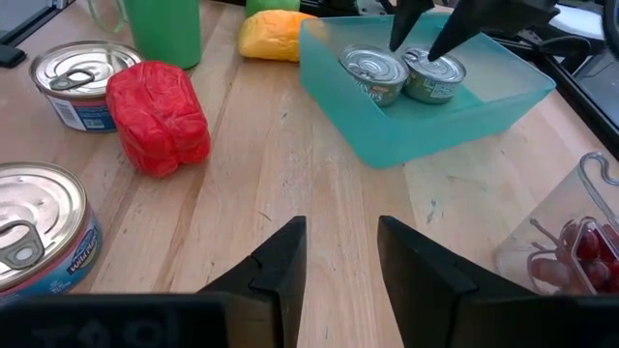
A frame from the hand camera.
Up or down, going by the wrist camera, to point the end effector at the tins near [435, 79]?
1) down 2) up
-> 2) up
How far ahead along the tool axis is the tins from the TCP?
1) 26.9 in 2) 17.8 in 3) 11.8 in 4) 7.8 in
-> 3) 11.8 in
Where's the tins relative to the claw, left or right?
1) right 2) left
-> 1) right
